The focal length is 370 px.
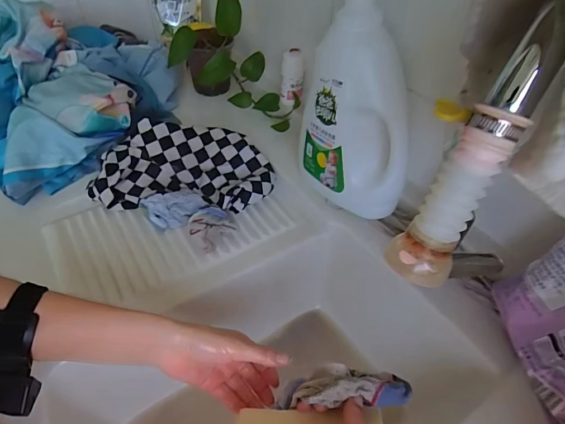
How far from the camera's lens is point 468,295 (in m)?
0.486

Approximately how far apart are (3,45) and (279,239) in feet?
1.929

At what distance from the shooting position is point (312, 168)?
1.882 ft

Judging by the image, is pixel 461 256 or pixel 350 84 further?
pixel 350 84

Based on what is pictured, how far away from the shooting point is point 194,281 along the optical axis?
19.71 inches

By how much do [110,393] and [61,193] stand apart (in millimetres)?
331

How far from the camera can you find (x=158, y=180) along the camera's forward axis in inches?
23.40

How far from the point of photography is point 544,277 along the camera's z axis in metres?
0.389

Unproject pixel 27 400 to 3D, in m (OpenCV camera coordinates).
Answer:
(-0.219, 0.162, 0.307)

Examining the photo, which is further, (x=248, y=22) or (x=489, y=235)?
(x=248, y=22)

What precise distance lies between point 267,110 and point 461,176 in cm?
58.3

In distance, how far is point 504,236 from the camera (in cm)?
50.6

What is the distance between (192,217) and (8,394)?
288 millimetres

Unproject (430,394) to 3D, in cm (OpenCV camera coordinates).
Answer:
(19.4, 24.2, 50.4)

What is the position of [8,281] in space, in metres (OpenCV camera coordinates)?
(-0.246, 0.063, 0.321)

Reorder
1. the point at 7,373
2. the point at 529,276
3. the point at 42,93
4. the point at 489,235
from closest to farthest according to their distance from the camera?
the point at 7,373 → the point at 529,276 → the point at 489,235 → the point at 42,93

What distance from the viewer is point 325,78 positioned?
48.2 centimetres

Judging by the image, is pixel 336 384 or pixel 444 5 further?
pixel 444 5

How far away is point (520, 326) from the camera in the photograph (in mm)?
403

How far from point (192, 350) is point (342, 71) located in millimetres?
357

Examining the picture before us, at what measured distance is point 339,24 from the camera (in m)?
0.450

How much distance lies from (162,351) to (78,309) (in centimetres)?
8.6

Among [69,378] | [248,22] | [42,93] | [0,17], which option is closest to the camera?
[69,378]
